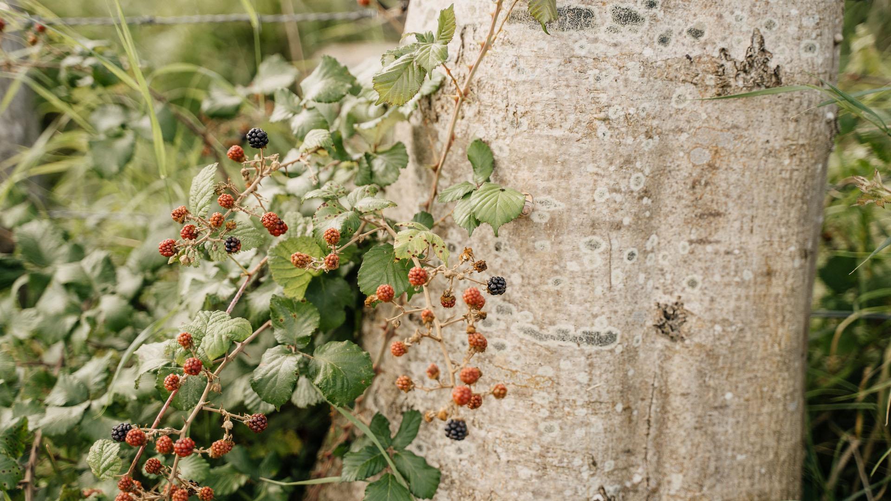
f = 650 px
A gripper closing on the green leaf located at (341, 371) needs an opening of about 0.043 meters.
